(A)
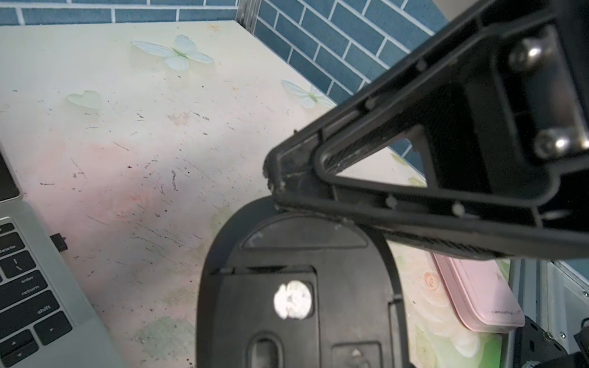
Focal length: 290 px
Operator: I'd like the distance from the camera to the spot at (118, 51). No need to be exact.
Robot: About 429 mm.
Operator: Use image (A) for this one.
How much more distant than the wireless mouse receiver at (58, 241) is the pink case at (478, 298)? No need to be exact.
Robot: About 102 mm.
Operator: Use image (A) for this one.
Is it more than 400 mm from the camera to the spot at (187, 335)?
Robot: Nope.
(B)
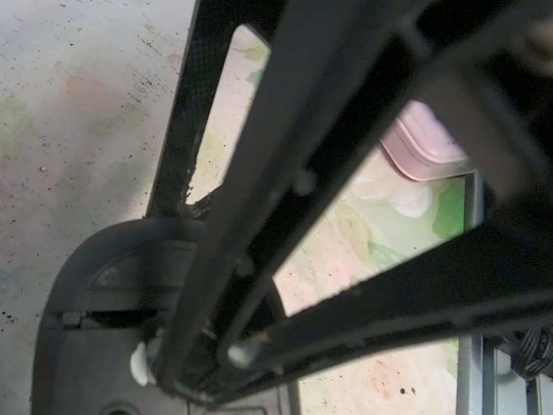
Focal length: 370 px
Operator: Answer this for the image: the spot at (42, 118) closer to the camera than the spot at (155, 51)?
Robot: Yep.
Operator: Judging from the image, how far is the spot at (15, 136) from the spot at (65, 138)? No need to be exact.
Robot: About 31 mm.
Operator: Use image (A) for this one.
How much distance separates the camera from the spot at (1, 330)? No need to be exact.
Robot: About 188 mm.
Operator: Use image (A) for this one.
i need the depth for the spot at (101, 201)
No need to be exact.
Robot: About 275 mm.
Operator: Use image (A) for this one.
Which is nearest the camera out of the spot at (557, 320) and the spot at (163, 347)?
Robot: The spot at (163, 347).
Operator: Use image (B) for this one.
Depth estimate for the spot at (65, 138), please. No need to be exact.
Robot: About 227 mm.
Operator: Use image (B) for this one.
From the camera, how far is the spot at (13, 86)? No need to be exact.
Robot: About 230 mm.
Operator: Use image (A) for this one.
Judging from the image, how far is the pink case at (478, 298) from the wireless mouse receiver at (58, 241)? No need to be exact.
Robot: About 435 mm.
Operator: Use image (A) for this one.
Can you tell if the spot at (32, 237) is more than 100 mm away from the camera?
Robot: Yep.
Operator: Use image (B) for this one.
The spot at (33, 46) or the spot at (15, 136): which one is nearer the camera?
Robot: The spot at (15, 136).
